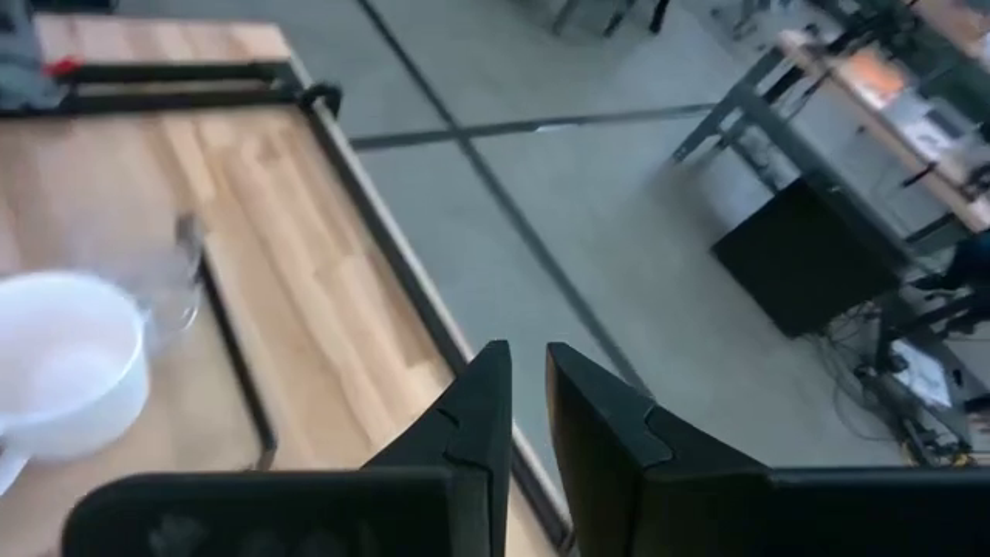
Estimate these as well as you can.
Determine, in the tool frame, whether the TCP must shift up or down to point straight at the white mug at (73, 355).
down

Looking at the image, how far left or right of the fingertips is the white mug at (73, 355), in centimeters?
left 25.9 centimeters

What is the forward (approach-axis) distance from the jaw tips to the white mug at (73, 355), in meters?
0.164 meters

